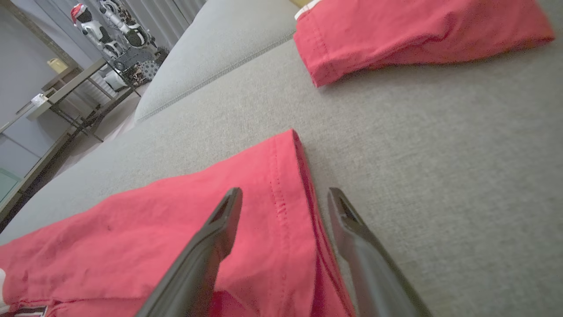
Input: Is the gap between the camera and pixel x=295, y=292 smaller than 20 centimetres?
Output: Yes.
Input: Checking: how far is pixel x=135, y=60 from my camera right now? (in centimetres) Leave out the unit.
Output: 247.5
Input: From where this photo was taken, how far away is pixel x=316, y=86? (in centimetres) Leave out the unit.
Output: 17.7
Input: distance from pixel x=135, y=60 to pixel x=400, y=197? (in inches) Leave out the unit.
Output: 127.9
